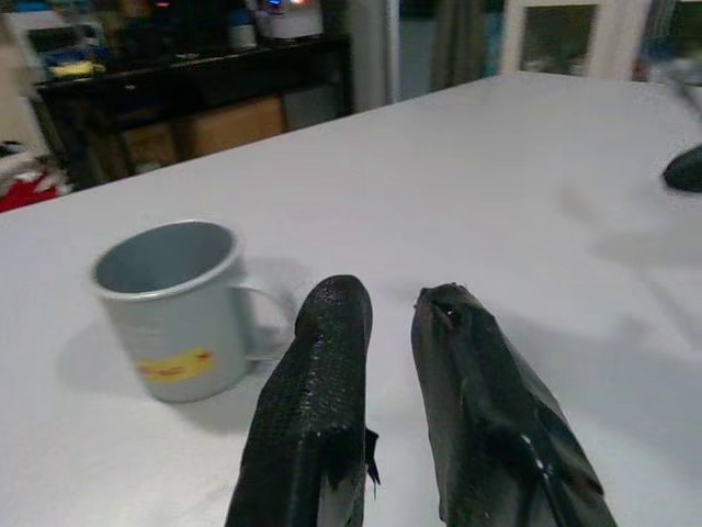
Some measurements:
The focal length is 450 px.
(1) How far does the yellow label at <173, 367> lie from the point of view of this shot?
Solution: I'd estimate 24.1 centimeters.
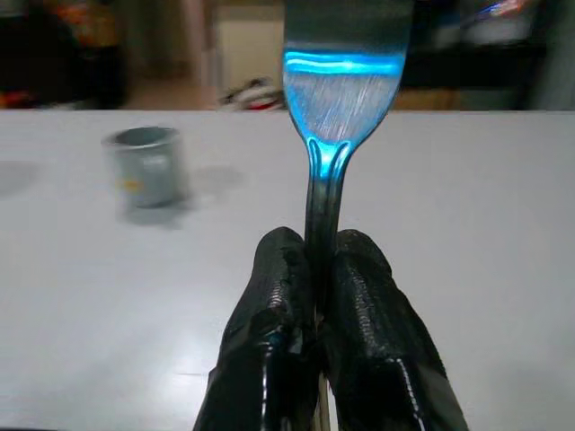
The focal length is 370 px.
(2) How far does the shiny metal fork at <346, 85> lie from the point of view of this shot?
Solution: I'd estimate 10.3 centimeters.
